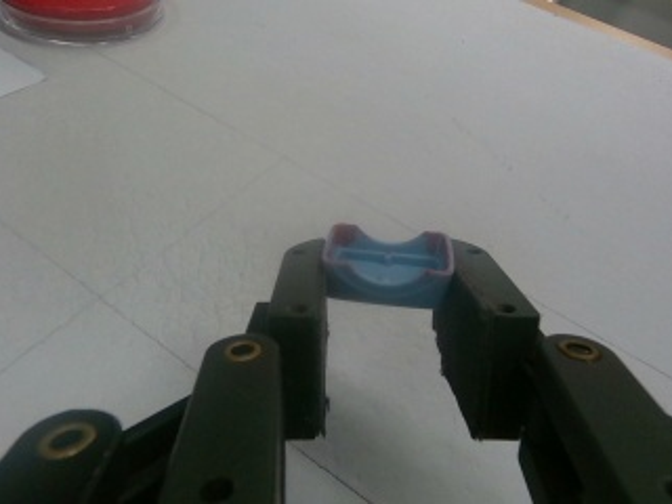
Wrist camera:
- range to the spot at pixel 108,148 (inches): 7.1
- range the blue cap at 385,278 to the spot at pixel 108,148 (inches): 5.8
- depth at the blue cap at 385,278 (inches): 3.1
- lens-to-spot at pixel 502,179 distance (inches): 8.3
